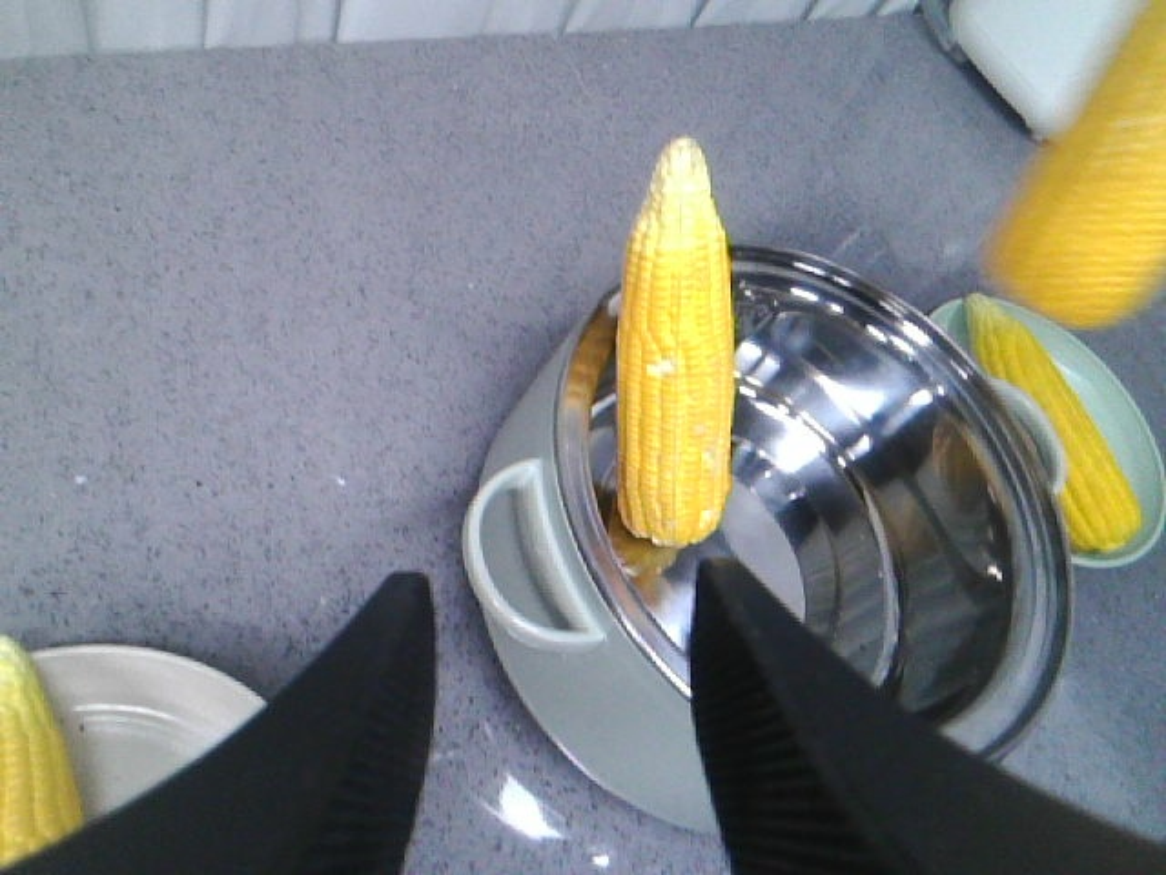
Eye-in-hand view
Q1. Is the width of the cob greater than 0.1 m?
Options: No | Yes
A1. No

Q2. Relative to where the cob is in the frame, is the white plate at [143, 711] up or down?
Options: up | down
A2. down

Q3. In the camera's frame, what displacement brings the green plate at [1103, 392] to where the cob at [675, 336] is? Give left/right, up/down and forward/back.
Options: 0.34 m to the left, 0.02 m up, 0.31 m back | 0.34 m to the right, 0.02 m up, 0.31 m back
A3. 0.34 m to the left, 0.02 m up, 0.31 m back

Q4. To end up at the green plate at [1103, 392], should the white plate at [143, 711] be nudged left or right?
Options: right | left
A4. right

